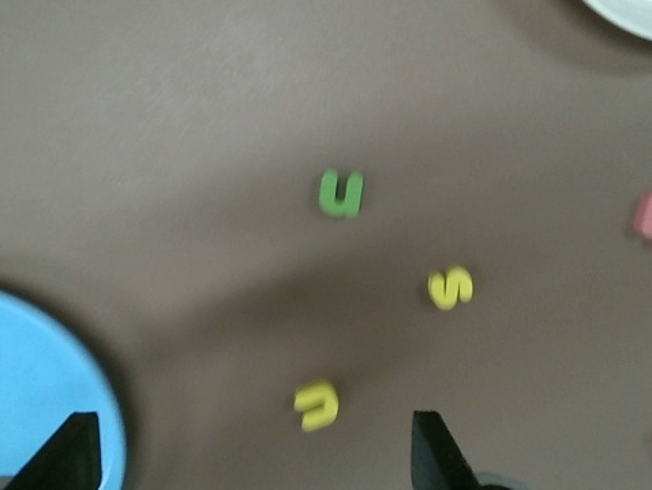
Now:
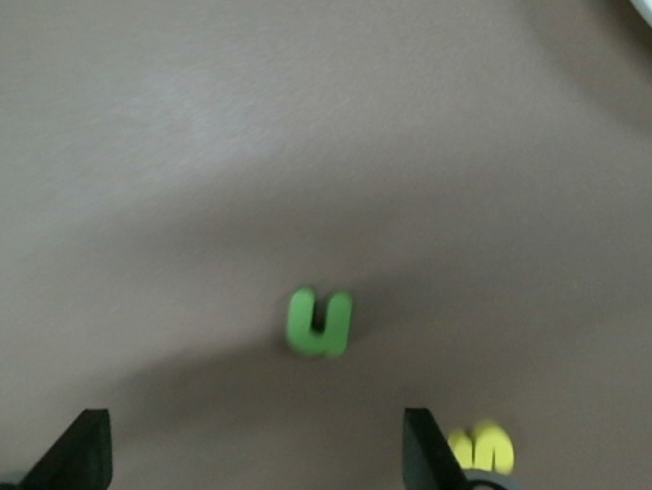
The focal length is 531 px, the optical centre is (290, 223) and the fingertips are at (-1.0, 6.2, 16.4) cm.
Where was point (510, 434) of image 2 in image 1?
[471, 275]
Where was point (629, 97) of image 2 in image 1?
[559, 39]
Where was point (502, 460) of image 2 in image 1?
[464, 291]
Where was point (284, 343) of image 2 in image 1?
[317, 208]
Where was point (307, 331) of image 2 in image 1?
[333, 199]
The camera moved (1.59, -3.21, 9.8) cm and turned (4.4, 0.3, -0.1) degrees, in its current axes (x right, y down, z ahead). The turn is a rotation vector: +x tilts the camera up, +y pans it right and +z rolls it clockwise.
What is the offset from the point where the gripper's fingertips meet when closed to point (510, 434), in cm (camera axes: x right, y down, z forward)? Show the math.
Match in image 1: (471, 275)
Lens distortion: small
With the camera's turn undone = (471, 275) rotated by (-4.4, -0.3, 0.1) degrees = (470, 317)
Shift in y = 317 - 434 = -117 px
Pixels from centre = 317 - 223 = 94 px
Depth = (focal length * move down - pixels from centre * move ahead) / shift = (531 * (-3.21) - 94 * 9.8) / (-117) = (-1704.51 - 921.2) / (-117) = -2625.71 / (-117) = 22.4 cm
Right of the camera: about 9.4 cm
Down from the camera: about 9.0 cm
Offset = (right, down, depth) - fingertips = (9.4, 9.0, 22.4) - (-1.0, 6.2, 16.4) = (10.4, 2.8, 6.0) cm
Between the fingers? no
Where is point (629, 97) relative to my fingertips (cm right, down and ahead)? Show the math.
Match in image 1: (559, 39)
Lens distortion: small
With the camera's turn undone = (559, 39) rotated by (-4.4, -0.3, 0.1) degrees = (550, 84)
Shift in x = 550 - 629 = -79 px
Pixels from centre = 550 - 290 = 260 px
Depth = (focal length * move right - pixels from centre * move ahead) / shift = (531 * 1.59 - 260 * 9.8) / (-79) = (844.29 - 2548) / (-79) = -1703.71 / (-79) = 21.6 cm
Right of the camera: about 14.0 cm
Down from the camera: about -5.2 cm
Offset = (right, down, depth) - fingertips = (14.0, -5.2, 21.6) - (-1.0, 6.2, 16.4) = (15.0, -11.4, 5.2) cm
Between the fingers? no
